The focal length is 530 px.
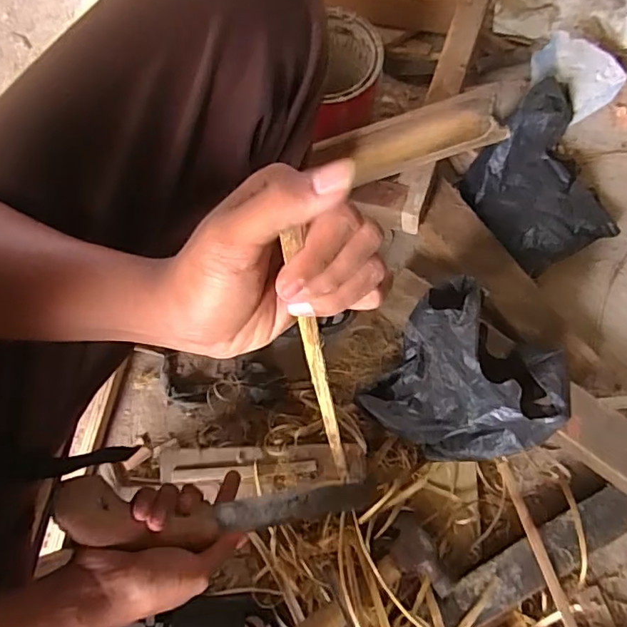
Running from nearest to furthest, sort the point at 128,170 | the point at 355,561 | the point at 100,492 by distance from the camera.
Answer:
the point at 128,170 < the point at 100,492 < the point at 355,561

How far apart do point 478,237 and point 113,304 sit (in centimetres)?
56.7

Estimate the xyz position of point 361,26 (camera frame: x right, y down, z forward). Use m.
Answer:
(0.063, -0.378, 0.702)

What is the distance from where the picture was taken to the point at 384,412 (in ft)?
2.098

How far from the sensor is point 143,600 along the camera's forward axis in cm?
38.4

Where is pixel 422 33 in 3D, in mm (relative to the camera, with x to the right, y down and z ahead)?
(170, -437, 829)

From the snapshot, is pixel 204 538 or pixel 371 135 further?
pixel 371 135

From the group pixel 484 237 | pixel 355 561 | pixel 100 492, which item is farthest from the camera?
pixel 484 237

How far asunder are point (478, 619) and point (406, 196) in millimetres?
508

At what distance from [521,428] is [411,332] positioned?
0.560 ft

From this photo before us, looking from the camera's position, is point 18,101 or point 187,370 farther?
point 187,370

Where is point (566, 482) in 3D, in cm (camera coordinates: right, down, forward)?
(32.0, 21.4, 67.4)

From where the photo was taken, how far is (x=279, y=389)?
0.711 m

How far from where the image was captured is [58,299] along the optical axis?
28.5 cm

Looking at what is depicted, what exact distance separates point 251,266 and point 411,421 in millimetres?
426

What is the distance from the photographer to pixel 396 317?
0.719m

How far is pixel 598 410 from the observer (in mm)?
638

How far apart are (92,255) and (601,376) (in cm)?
68.5

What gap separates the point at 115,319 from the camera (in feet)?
0.922

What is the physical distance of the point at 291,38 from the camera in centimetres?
31.0

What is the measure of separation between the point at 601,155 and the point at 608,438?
0.440 meters

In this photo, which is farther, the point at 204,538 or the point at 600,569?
the point at 600,569

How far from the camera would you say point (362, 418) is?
2.273ft
